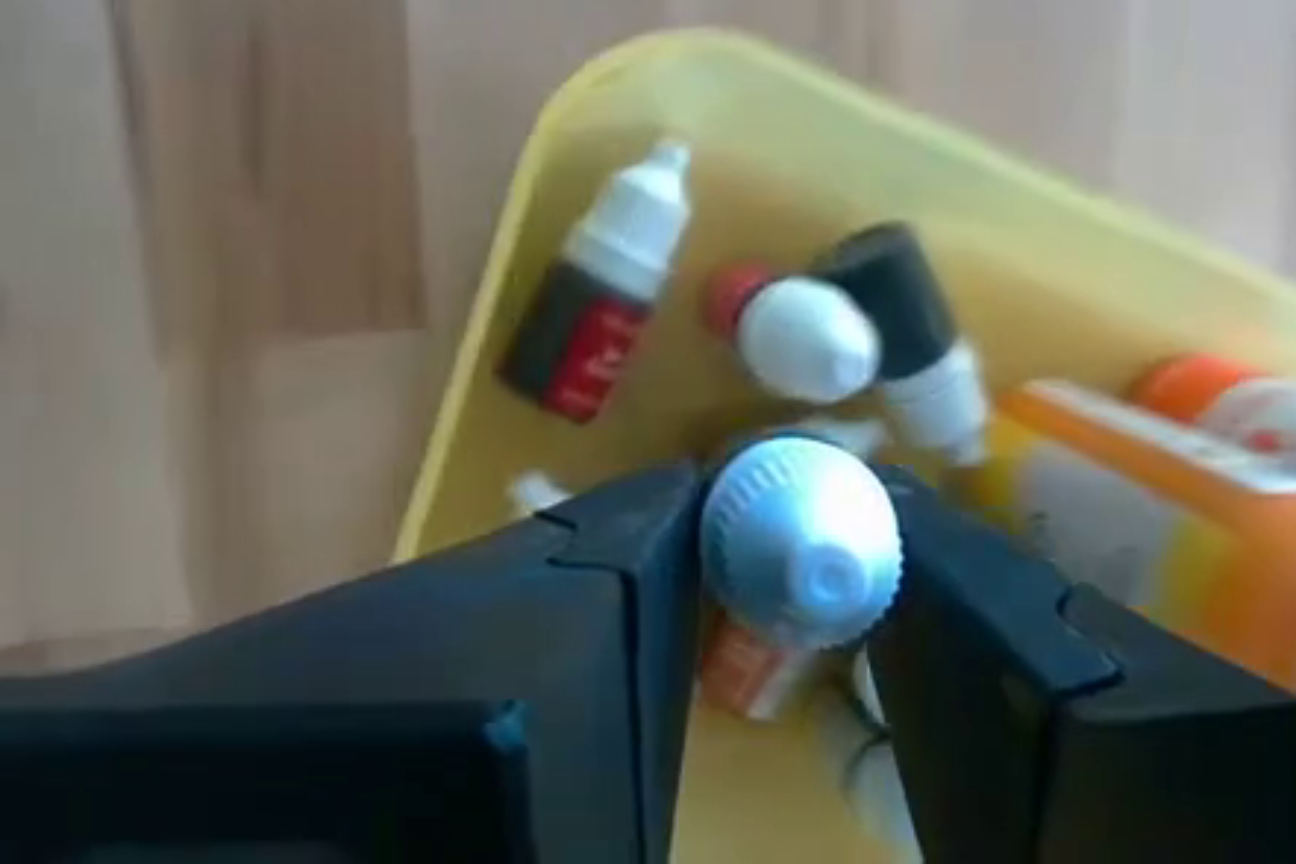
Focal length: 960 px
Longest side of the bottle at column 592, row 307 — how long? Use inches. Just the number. 2.0
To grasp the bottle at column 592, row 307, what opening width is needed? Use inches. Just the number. 0.7
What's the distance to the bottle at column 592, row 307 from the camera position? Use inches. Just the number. 6.2
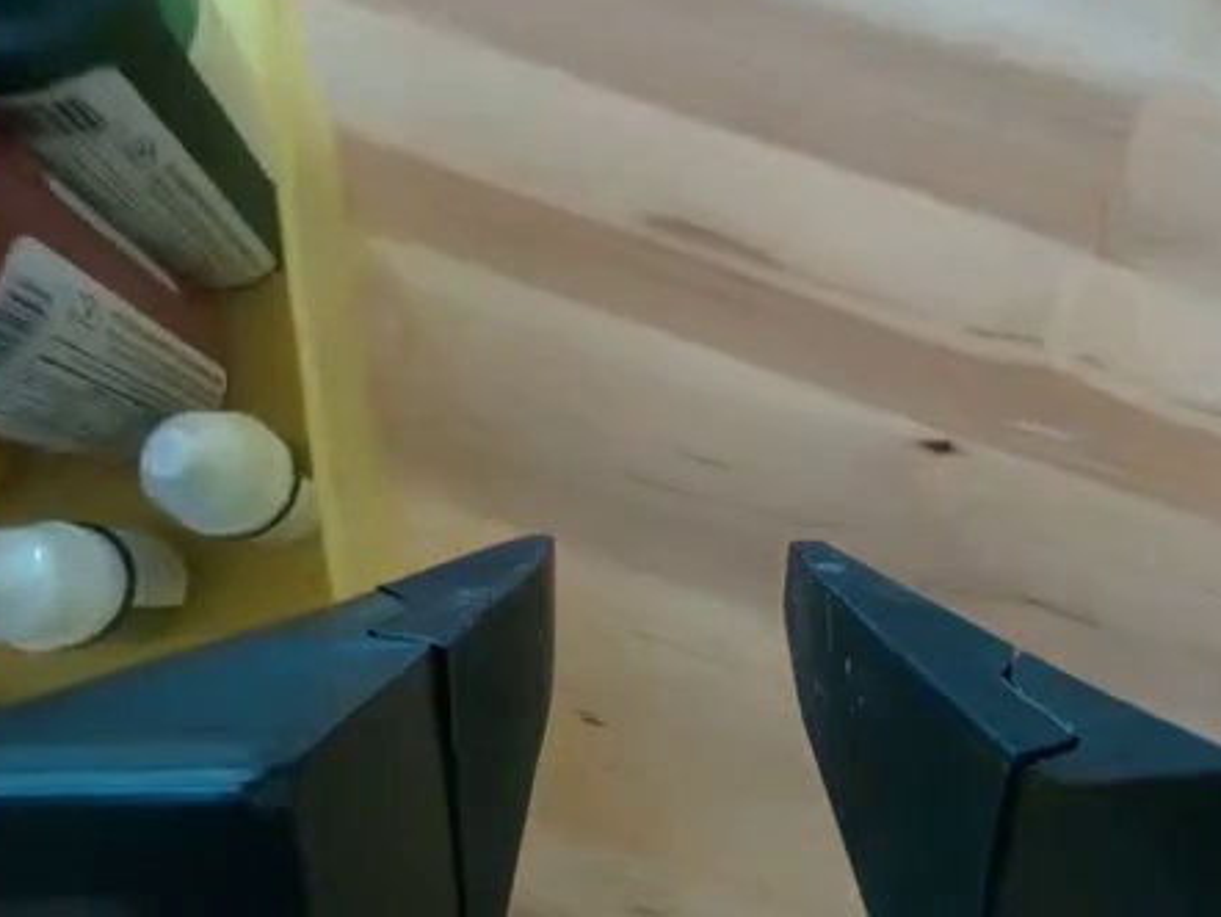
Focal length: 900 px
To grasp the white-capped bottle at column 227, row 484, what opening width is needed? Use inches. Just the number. 1.0
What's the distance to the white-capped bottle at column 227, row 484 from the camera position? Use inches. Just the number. 5.3
